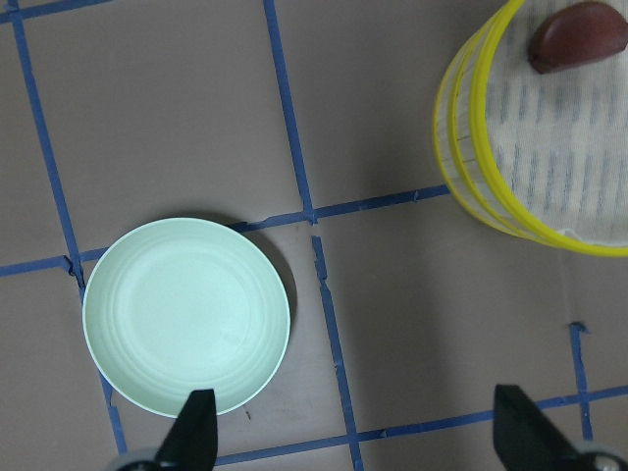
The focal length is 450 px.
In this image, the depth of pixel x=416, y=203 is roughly 45.2 centimeters.
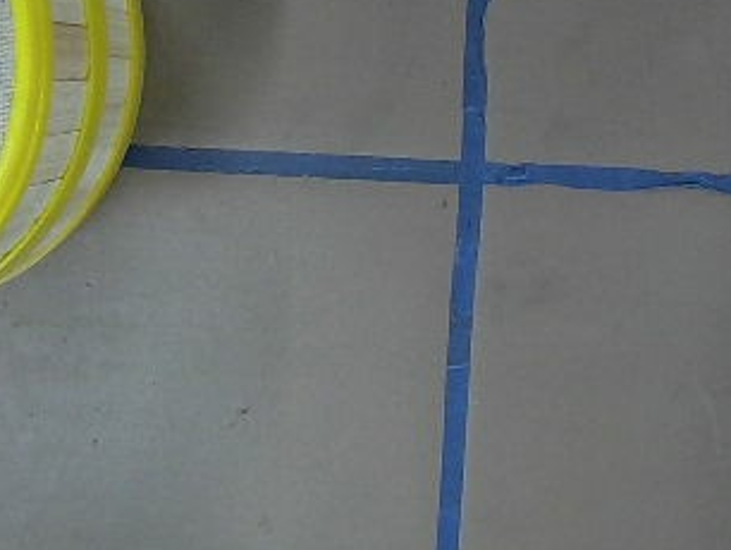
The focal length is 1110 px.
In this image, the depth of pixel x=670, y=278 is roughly 46.8 centimeters.
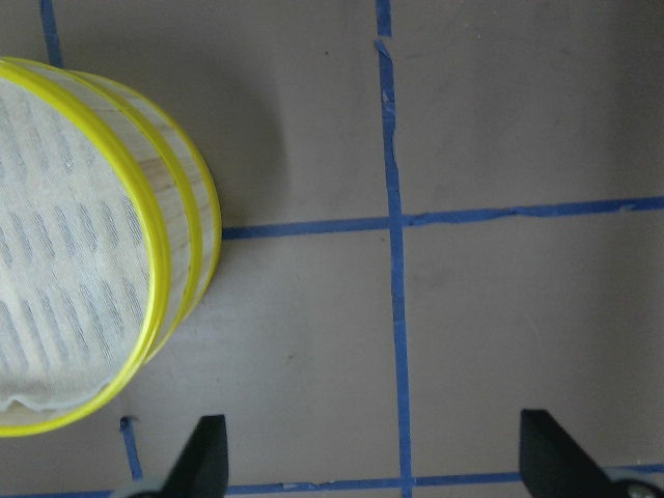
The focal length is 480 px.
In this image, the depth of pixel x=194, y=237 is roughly 31.4 centimeters.
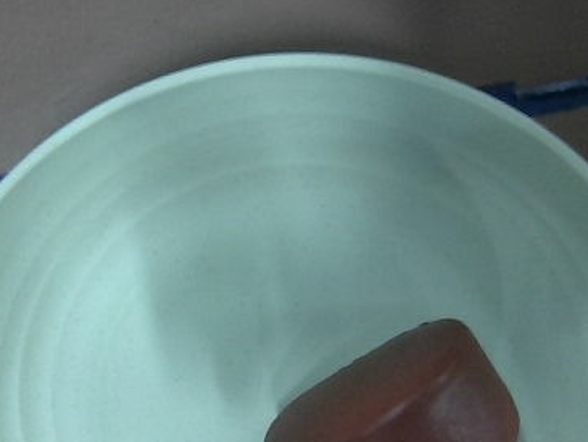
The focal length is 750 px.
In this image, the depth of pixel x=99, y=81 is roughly 19.7 centimeters.
